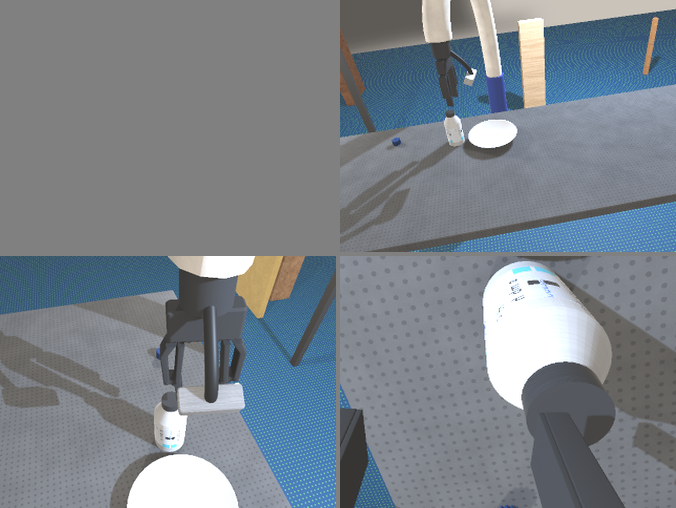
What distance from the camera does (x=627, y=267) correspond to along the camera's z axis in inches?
8.45

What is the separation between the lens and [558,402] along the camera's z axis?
0.381 feet

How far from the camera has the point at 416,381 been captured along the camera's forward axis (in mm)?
249

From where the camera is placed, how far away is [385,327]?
221mm

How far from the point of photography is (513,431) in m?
0.284

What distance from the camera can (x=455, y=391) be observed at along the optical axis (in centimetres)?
25.7

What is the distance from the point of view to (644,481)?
0.326 m
